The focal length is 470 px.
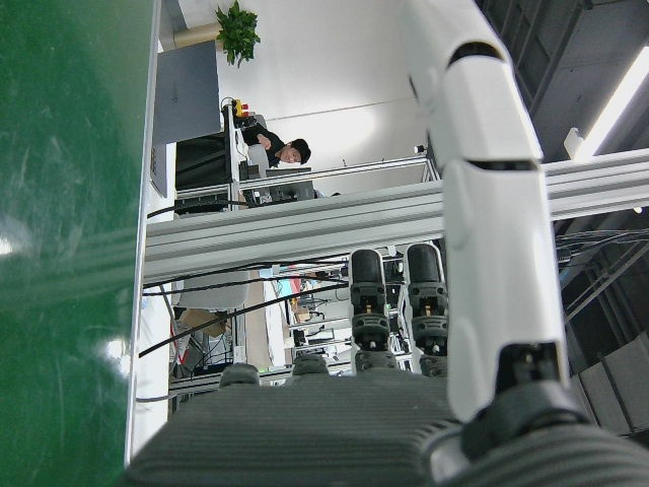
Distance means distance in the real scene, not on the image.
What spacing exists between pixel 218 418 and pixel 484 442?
6.3 centimetres

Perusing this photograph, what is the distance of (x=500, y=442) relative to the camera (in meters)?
0.07

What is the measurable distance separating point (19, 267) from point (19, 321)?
2.2 cm

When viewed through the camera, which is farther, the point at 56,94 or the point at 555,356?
the point at 56,94

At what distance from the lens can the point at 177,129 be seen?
3.709 feet

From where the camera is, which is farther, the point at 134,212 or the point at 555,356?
the point at 134,212

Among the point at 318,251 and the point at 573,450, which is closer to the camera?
the point at 573,450

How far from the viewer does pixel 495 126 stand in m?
0.11

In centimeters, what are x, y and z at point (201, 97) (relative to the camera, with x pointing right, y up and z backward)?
(-30.6, 36.6, -115.5)

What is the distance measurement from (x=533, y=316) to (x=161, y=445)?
0.07 metres

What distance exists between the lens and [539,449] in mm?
64

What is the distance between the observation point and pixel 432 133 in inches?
4.63

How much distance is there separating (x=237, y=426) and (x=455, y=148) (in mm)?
81

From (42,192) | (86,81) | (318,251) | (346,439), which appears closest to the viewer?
(346,439)

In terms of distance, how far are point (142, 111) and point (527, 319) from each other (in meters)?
0.40

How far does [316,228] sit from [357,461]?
419 mm

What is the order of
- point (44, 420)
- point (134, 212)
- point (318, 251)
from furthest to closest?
point (318, 251), point (134, 212), point (44, 420)

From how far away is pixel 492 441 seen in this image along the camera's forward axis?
7.3cm

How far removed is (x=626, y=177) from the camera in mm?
522

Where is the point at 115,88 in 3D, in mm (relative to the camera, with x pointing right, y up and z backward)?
(-152, 114, -338)

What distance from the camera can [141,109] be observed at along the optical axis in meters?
0.40

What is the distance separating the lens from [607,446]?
0.06 metres

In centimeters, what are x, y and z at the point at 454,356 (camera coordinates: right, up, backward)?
(2.3, -2.0, -8.5)
